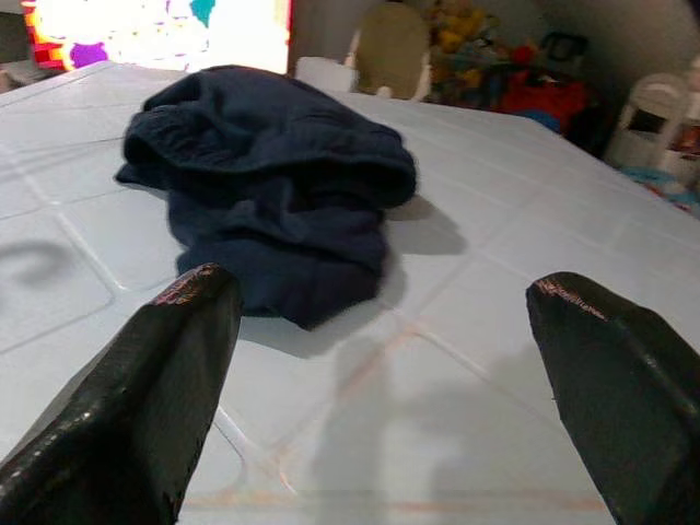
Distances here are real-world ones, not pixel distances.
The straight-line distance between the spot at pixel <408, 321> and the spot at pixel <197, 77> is 27.4 cm.
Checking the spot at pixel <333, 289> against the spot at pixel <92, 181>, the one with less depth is the spot at pixel <333, 289>.
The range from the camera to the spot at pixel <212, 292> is 8.4 cm.
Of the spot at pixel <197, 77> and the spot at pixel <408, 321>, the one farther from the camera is the spot at pixel <197, 77>.
